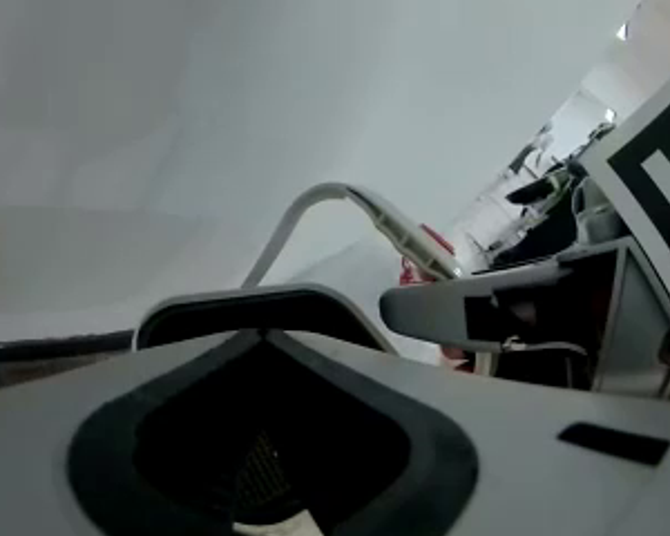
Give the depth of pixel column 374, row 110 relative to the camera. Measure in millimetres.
Around 409 mm.
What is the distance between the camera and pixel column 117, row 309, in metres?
Somewhere near 0.499 m.
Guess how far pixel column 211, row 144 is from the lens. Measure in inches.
It's roughly 12.2 in from the lens.
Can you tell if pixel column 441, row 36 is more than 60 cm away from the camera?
No.
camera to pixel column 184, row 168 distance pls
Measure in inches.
12.5 in.
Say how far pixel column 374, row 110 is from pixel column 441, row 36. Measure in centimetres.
Looks like 12.7 cm.
